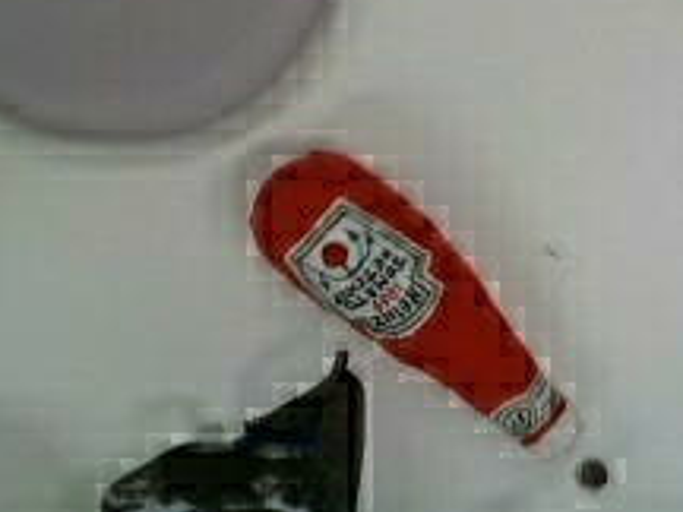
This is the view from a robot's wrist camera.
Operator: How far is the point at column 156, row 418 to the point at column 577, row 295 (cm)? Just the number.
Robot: 23.5
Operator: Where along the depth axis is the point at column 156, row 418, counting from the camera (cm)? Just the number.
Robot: 53.1
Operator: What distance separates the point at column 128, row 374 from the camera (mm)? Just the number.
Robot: 532
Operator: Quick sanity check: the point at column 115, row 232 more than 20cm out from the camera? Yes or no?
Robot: yes
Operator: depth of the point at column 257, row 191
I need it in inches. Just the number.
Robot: 20.8
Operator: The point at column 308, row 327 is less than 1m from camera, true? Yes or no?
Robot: yes
